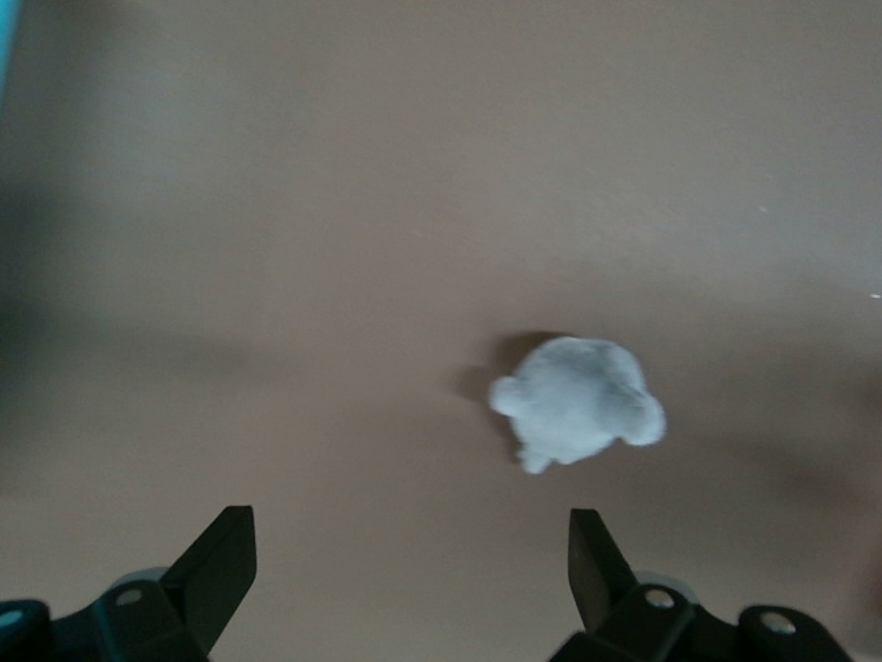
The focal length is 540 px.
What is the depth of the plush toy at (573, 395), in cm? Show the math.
Actual size ≈ 8.1 cm
Edges: (559, 339), (589, 455)
Size in the image = √((589 − 559)² + (455 − 339)²) = 120 px
Distance from the camera = focal length × actual size ÷ size in the image = 540 × 8.1 ÷ 120 = 36.5 cm
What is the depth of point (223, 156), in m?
0.34
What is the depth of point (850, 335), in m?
0.44
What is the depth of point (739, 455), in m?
0.45
